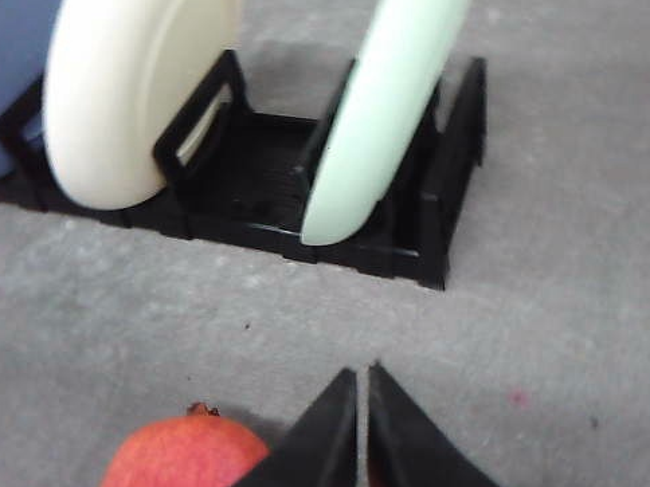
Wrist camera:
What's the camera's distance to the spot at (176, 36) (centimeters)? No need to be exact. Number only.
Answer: 34
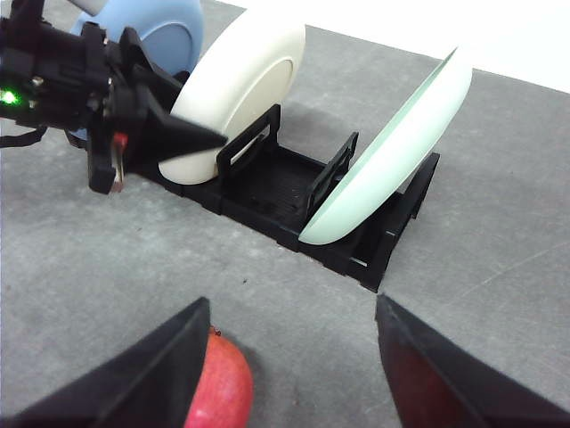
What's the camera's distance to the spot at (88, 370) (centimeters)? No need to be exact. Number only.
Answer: 30
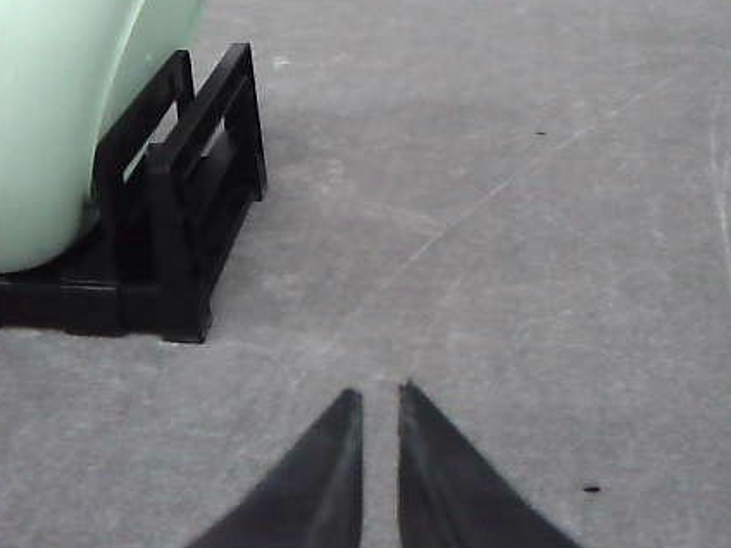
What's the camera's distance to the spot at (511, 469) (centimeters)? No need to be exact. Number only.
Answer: 25
